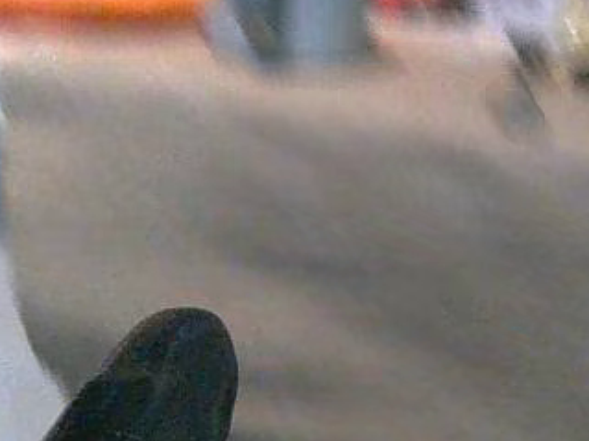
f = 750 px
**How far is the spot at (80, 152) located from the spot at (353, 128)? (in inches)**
4.4

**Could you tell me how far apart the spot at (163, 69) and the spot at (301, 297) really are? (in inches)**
4.1

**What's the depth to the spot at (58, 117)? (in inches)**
12.4

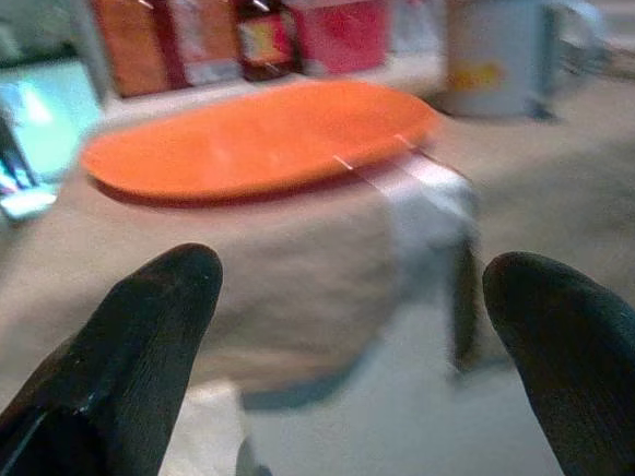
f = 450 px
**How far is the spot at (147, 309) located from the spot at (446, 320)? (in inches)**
10.1

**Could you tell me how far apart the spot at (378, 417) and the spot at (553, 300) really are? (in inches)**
10.9

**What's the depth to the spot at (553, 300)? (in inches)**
3.0

